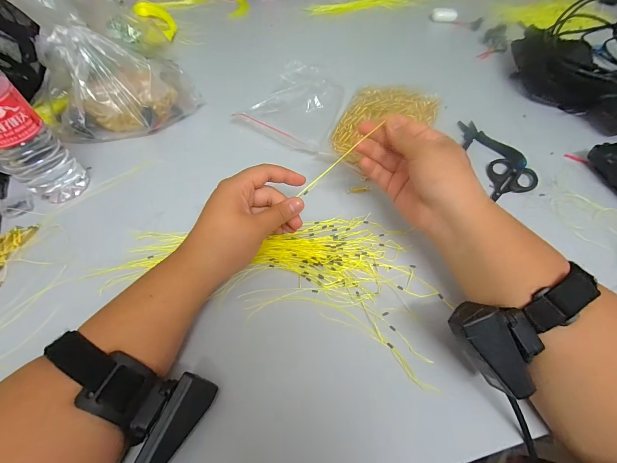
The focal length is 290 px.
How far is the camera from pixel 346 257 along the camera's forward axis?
32.5 centimetres

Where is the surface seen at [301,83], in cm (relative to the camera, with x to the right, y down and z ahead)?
(-1.3, -26.3, 52.0)

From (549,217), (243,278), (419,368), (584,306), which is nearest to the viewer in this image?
(584,306)

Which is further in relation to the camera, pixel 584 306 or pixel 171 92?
pixel 171 92

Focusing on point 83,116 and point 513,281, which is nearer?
point 513,281

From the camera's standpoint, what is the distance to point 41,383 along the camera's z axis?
0.586 ft

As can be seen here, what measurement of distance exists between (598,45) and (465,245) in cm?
77.4

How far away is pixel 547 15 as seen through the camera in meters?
0.762

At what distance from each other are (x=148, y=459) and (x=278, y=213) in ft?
0.672

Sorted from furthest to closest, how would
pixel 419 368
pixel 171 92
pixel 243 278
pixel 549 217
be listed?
pixel 171 92 > pixel 549 217 > pixel 243 278 > pixel 419 368

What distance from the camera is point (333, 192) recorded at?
38.9cm

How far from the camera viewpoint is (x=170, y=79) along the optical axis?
0.429 m

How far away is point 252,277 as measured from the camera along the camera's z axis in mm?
308

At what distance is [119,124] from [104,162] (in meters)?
0.066

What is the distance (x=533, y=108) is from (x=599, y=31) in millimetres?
362

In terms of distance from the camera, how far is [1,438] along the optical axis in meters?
0.160

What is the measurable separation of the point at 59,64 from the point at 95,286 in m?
0.312

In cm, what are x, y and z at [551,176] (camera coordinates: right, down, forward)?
(34.5, -7.8, 41.6)

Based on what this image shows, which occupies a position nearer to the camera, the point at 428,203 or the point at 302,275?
the point at 428,203

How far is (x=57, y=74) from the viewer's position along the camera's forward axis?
395mm

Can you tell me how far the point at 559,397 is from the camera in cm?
21.7

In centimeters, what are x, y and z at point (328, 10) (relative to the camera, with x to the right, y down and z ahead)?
(4.9, -55.3, 73.4)

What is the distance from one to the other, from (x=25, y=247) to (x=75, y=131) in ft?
0.591
